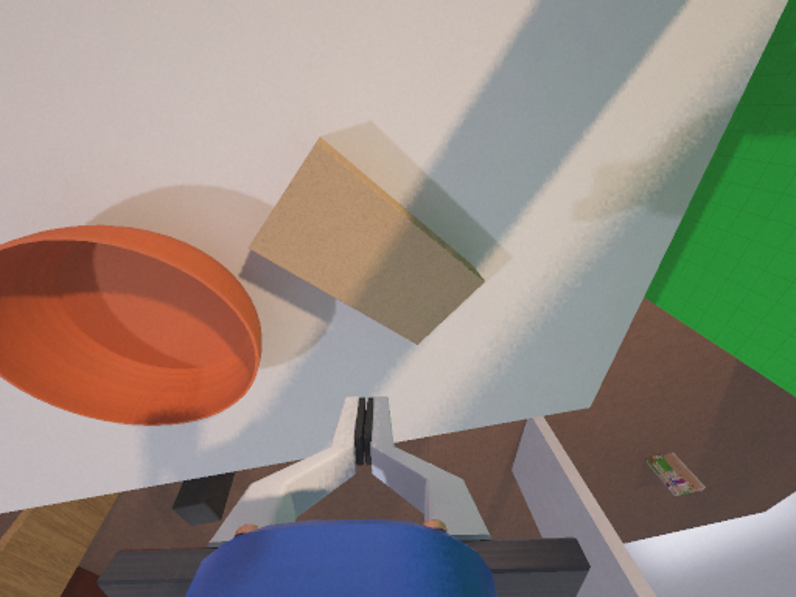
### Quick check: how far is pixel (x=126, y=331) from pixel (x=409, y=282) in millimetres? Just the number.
208

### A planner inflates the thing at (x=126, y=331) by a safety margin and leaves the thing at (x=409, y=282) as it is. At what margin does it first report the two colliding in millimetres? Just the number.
23

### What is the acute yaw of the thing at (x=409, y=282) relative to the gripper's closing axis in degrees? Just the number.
41

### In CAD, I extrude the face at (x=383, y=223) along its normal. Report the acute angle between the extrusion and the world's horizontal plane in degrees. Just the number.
90

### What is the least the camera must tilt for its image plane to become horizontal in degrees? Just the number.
35

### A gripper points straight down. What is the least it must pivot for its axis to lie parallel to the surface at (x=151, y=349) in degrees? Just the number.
90

